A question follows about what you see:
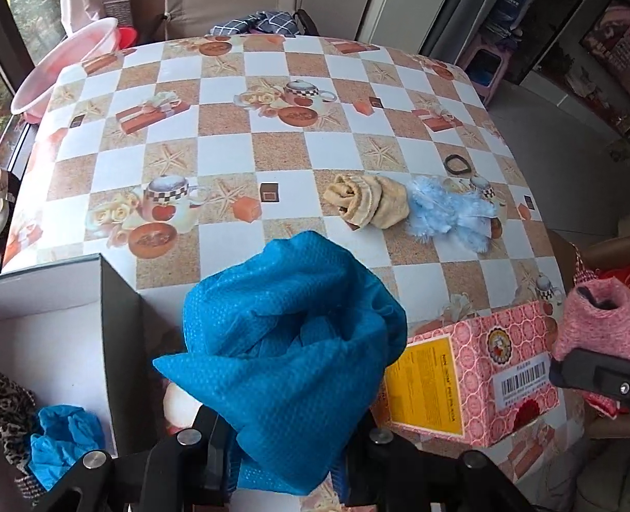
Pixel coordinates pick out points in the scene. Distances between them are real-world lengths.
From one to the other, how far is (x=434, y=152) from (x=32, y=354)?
1.845ft

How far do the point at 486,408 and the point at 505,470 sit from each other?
0.821 ft

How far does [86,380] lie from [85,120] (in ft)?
1.149

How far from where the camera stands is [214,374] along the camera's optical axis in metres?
0.065

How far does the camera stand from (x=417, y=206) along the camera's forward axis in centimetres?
34.1

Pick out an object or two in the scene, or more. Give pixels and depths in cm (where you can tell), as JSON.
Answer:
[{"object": "cloth", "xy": [291, 352], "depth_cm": 7.7}, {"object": "orange-and-white checked tablecloth", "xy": [275, 115], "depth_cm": 38.8}, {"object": "scrunchie", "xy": [7, 409]}, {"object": "tan roll", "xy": [369, 200], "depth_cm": 30.6}]

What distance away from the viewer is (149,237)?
29.2 cm

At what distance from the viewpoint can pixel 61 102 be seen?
0.338m

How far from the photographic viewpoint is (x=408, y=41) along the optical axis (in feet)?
3.907

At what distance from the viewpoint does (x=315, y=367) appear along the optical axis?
2.85 inches

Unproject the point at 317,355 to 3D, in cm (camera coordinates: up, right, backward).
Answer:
(-2.4, 0.1, -7.5)

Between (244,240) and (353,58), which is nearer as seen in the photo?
(244,240)

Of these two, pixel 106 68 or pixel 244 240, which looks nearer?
pixel 244 240

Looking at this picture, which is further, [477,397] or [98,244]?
[98,244]

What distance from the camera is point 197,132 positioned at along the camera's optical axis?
354 mm

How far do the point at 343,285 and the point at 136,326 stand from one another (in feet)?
0.730

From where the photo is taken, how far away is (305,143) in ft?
1.239

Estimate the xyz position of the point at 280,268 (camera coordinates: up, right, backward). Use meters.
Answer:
(-0.003, -0.010, -0.088)
